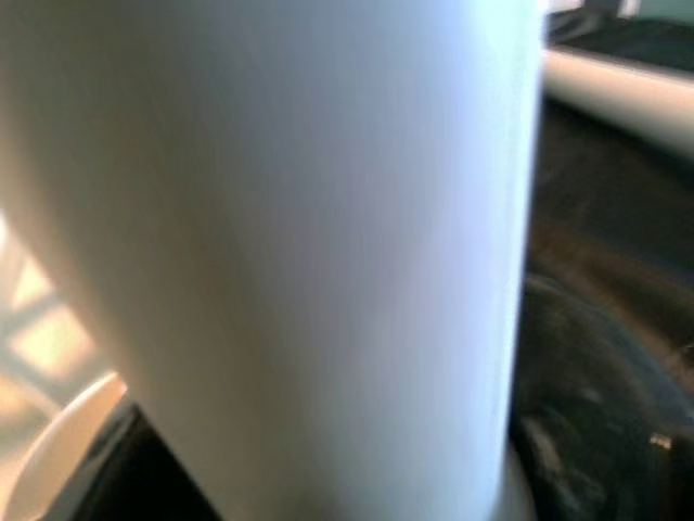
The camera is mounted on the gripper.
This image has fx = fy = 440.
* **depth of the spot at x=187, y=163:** 0.04 metres.
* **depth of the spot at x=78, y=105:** 0.04 metres.
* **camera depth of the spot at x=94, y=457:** 0.06 metres.
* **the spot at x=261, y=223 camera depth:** 0.05 metres.
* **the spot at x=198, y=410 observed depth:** 0.06 metres.
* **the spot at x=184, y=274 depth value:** 0.05 metres.
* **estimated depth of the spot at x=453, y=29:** 0.04 metres.
